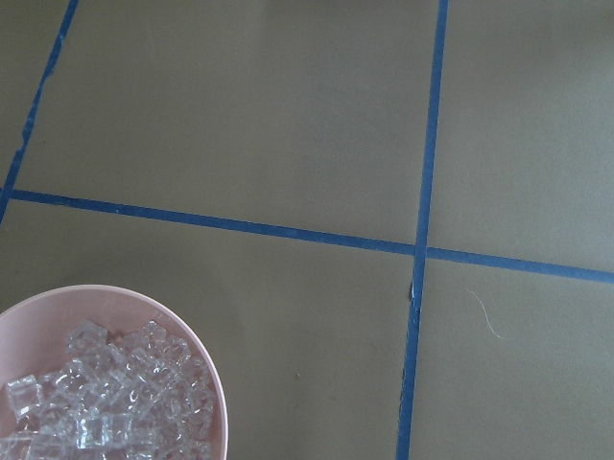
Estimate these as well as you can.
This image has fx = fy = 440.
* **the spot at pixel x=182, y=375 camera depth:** 34.7 cm
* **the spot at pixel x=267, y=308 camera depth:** 39.8 cm
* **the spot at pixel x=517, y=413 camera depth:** 37.2 cm
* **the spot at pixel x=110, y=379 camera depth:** 34.3 cm
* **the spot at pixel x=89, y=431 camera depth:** 32.8 cm
